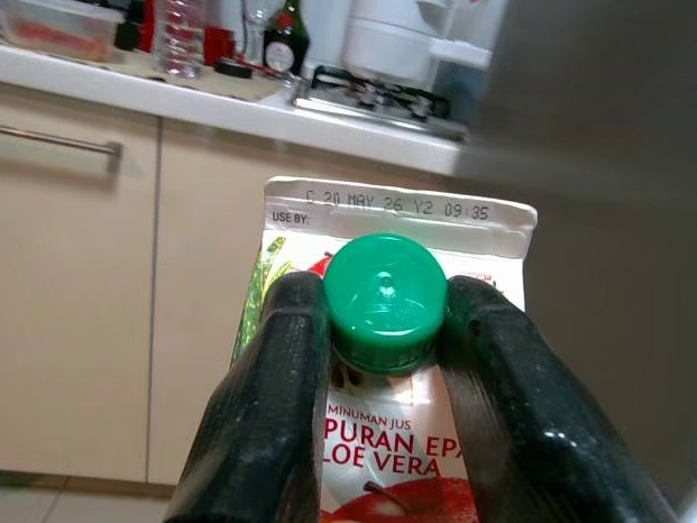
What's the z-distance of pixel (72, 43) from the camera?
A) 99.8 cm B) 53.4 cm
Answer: B
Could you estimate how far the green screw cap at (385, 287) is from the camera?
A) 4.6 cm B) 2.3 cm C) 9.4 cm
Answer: C
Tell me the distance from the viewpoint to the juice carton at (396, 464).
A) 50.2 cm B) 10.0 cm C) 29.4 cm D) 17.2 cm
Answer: B
